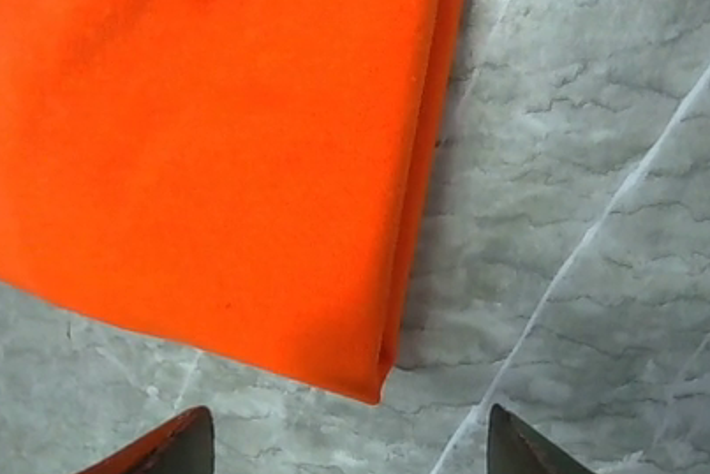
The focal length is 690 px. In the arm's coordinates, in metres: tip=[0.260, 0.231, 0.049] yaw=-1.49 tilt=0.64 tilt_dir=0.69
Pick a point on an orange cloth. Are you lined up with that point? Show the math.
Orange cloth: at (168, 125)
Spot straight below the gripper: (391, 382)
Offset right in the image ≈ -0.049 m
Offset up in the image ≈ 0.060 m
Image right, in the arm's axes = (cos(yaw), sin(yaw)) = (cos(-1.49), sin(-1.49)) = (0.081, -0.997)
Image up, in the arm's axes = (-sin(yaw), cos(yaw)) = (0.997, 0.081)
Move = offset right · image right + offset up · image up = -0.049 · (0.081, -0.997) + 0.060 · (0.997, 0.081) = (0.056, 0.054) m
Target = tip + move = (0.260, 0.231) + (0.056, 0.054) = (0.316, 0.285) m
Distance to move = √(0.056² + 0.054²) = 0.078 m
Lined up (within 0.02 m)? 0.078 ≥ 0.02, so no
